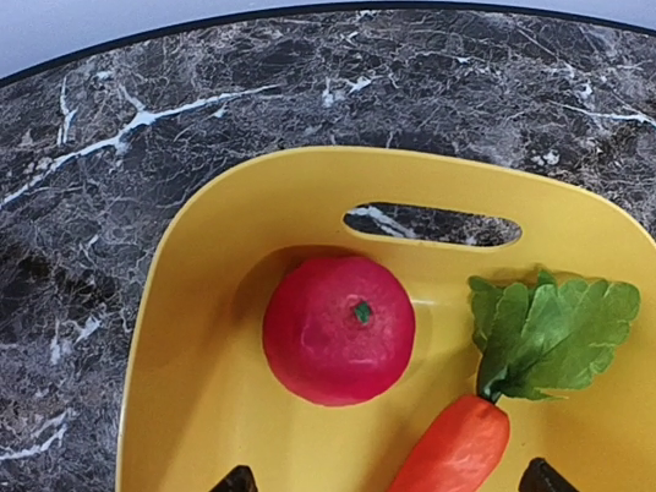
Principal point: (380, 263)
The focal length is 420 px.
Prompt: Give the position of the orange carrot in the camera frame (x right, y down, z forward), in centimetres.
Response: [2.6, 10.7, 18.4]

